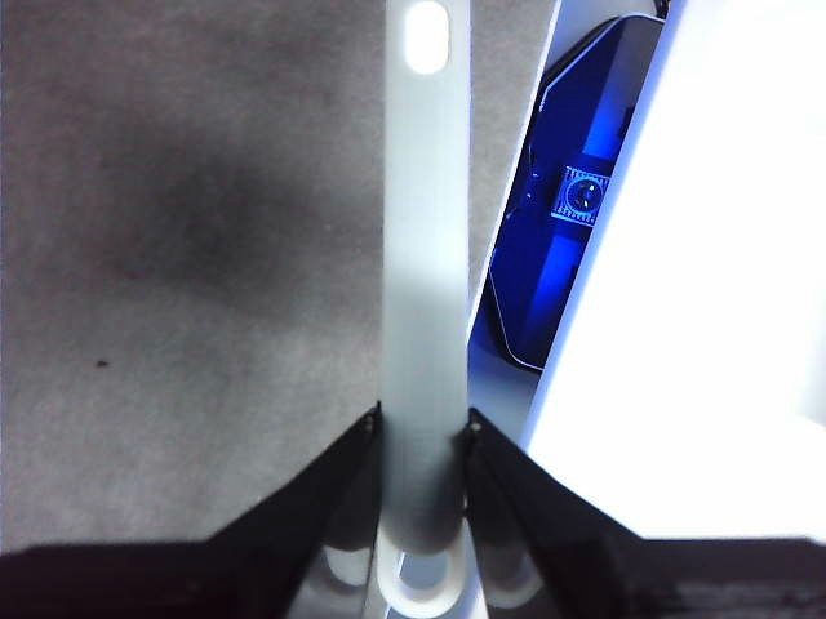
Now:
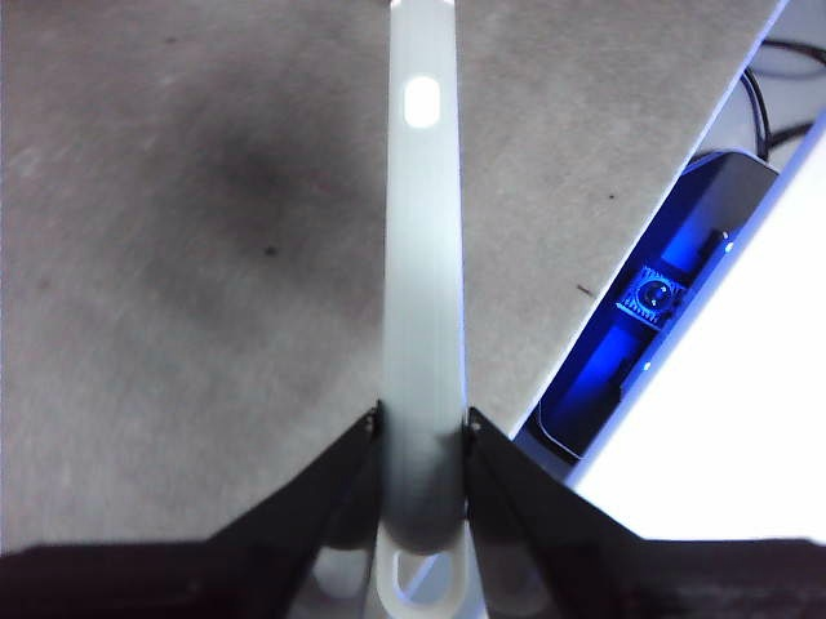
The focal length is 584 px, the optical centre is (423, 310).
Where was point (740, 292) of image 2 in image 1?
[620, 257]
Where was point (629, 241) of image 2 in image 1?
[484, 244]
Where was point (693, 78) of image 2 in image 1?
[502, 36]
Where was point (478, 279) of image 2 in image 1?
[337, 330]
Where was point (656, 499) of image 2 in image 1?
[590, 491]
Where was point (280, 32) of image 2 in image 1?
[20, 116]
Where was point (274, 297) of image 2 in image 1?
[125, 412]
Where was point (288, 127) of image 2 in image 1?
[69, 222]
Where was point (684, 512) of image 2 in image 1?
[622, 495]
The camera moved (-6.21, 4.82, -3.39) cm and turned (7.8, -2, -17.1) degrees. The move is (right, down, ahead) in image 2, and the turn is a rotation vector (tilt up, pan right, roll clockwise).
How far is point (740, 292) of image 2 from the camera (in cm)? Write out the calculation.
Match in image 1: (620, 257)
Lens distortion: small
With the camera's turn undone = (620, 257) rotated by (-7.8, 2, 17.1) degrees = (639, 400)
Shift in y = 400 − 292 = 108 px
Pixels from centre = 400 − 310 = 90 px
Depth = (focal length × move down − pixels from centre × move ahead) / shift = (584 × 4.82 − 90 × (-3.39)) / 108 = (2814.88 − (-305.1)) / 108 = 3119.98 / 108 = 28.9 cm
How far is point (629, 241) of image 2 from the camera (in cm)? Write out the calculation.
Match in image 1: (484, 244)
Lens distortion: small
With the camera's turn undone = (484, 244) rotated by (-7.8, 2, 17.1) degrees = (509, 346)
Shift in x = 509 − 629 = -120 px
Pixels from centre = 509 − 423 = 86 px
Depth = (focal length × move right − pixels from centre × move ahead) / shift = (584 × (-6.21) − 86 × (-3.39)) / (-120) = (-3626.64 − (-291.54)) / (-120) = -3335.1 / (-120) = 27.8 cm
